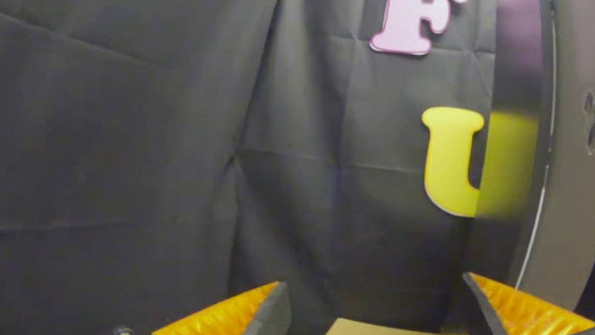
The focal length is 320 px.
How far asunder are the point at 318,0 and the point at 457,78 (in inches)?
21.26

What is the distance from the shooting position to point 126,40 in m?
0.505

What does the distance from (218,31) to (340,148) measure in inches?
19.49

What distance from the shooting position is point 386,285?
2.798 ft

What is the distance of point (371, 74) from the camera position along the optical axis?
859mm

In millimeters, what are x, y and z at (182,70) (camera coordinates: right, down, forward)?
(-274, -237, 660)

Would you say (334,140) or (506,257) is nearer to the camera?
(506,257)

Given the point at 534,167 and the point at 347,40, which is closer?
the point at 534,167

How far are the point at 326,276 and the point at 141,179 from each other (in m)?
0.618

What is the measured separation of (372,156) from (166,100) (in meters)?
0.555

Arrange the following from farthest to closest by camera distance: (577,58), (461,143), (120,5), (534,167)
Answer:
(461,143)
(120,5)
(534,167)
(577,58)

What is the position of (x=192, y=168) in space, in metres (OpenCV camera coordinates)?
(-0.254, 0.009, 0.734)

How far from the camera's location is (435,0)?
31.14 inches

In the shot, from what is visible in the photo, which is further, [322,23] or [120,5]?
[322,23]

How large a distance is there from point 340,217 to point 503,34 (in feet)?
2.239

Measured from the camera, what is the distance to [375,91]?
33.59 inches

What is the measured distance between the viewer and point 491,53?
0.741m

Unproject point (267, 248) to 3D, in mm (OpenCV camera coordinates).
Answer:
(-95, 267, 905)

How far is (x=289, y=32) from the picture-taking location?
0.902 metres

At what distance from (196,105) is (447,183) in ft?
2.225

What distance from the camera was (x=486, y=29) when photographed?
2.441ft

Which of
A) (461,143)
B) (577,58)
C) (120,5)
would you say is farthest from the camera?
(461,143)

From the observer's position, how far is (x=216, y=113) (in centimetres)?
79.0
